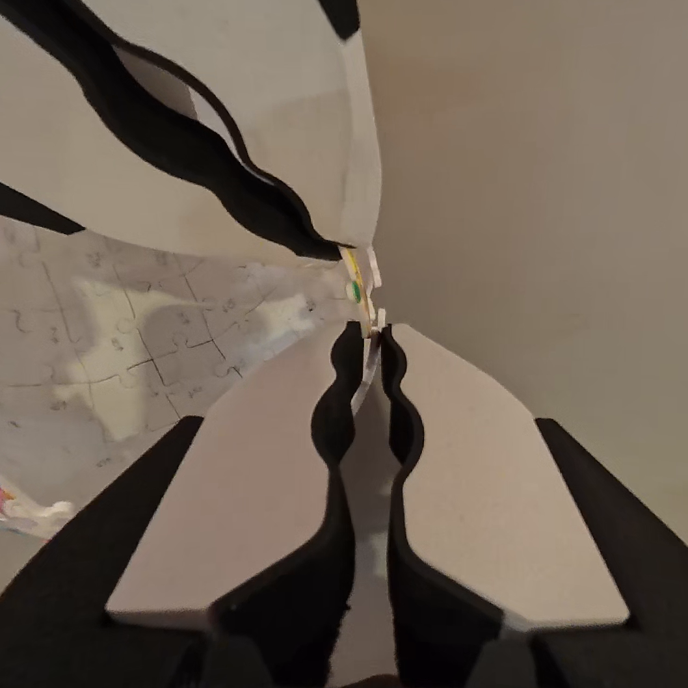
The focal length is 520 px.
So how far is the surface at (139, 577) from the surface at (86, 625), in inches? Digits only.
0.3

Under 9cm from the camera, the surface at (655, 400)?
no

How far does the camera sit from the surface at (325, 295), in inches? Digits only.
7.7

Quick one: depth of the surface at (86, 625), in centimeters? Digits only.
6.1

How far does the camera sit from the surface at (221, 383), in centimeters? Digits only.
20.8

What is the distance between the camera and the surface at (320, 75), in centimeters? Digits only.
8.3

